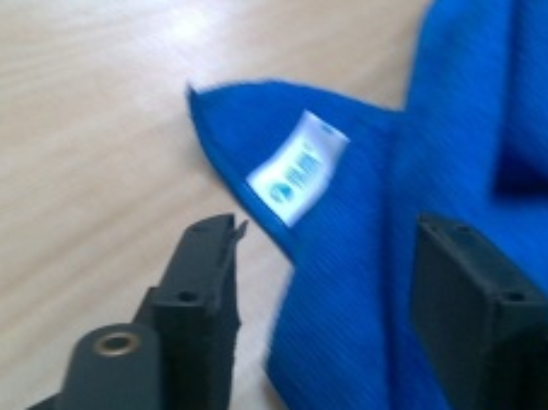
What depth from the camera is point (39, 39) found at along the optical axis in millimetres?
218

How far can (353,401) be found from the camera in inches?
4.97

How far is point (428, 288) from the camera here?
92 mm

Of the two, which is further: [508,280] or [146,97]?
[146,97]

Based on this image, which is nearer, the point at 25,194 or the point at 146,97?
the point at 25,194

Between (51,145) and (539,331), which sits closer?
(539,331)

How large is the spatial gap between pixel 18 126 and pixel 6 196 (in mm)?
32

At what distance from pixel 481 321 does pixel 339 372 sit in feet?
0.210

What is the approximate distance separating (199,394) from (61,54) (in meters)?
0.182

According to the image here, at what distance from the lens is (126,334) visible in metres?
0.069

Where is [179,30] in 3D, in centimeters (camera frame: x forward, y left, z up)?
(22.7, 4.0, 7.5)

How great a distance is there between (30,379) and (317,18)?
18.6 centimetres

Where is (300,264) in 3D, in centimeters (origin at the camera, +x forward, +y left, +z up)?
(15.3, -0.8, -1.7)

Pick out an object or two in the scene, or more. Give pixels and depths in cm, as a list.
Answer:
- small white label (298, 165): 17.7 cm

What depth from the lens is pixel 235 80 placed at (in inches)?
8.21

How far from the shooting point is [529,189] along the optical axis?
0.174m

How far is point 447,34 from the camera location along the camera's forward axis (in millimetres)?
215

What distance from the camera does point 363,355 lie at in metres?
0.134
